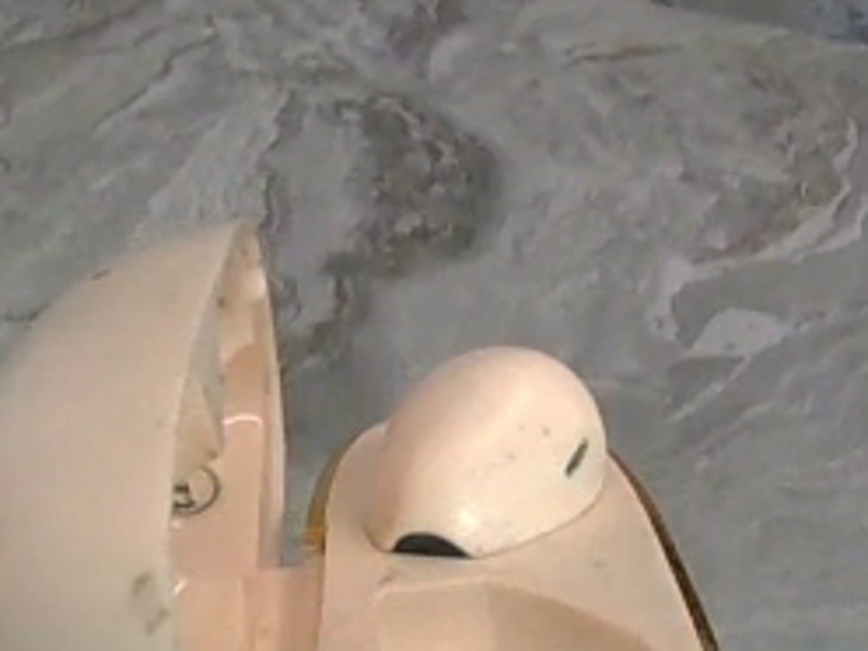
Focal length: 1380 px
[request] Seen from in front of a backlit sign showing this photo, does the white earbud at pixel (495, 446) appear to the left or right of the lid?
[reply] Right
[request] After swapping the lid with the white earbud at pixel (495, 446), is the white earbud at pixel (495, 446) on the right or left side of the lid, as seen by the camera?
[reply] Left
